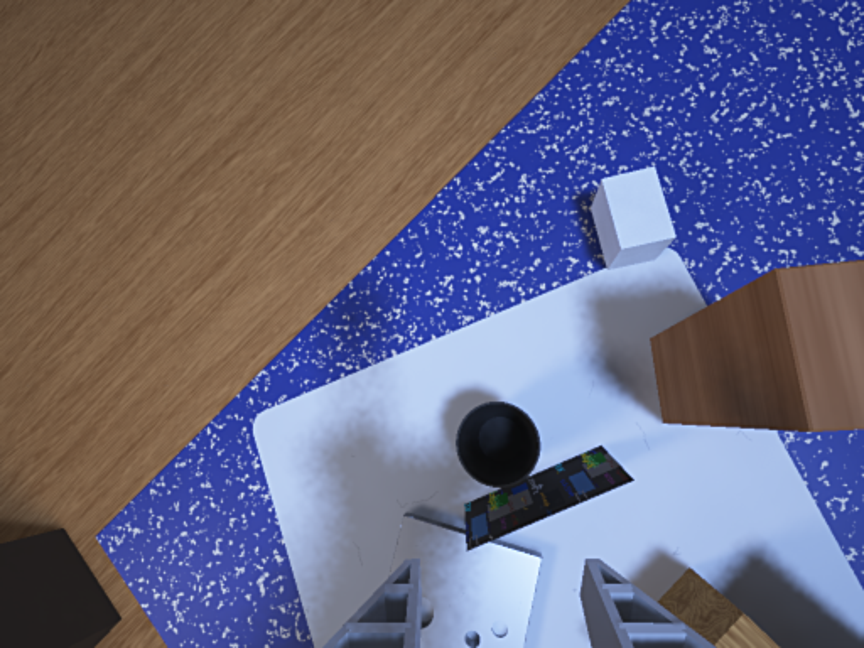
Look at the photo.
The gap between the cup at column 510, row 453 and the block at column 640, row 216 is 11.2 centimeters.
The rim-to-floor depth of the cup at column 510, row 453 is 5.7 centimeters.
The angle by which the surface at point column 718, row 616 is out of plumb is 0 degrees.
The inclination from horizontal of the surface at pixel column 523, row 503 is 74 degrees.
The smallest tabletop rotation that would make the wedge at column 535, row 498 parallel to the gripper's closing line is 23 degrees.
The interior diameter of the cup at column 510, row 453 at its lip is 4.3 centimeters.
